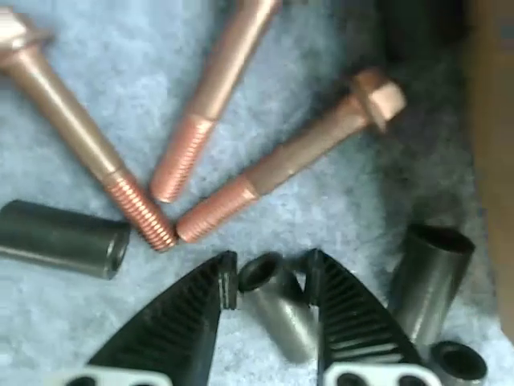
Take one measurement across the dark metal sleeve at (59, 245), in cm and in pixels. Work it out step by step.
True span ≈ 1.7 cm
Opposite edges: (55, 267), (67, 211)
Apparent span = sqrt((67 - 55)^2 + (267 - 211)^2) = 57 px
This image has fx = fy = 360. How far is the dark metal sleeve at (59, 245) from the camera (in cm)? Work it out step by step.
Distance = focal length * true span / apparent span = 360 * 1.7 / 57 = 10.7 cm
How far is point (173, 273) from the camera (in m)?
0.125
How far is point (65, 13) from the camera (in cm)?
9.4
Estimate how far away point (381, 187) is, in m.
0.112
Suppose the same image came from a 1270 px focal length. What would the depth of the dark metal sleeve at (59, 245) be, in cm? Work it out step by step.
Distance = focal length * true span / apparent span = 1270 * 1.7 / 57 = 37.9 cm
